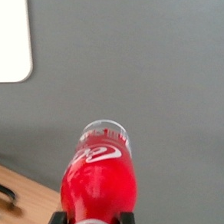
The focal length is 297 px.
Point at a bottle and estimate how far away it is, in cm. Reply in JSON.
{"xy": [98, 180], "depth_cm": 16.7}
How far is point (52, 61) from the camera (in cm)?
57.9
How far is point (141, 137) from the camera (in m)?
0.622
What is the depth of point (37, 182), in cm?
63.3
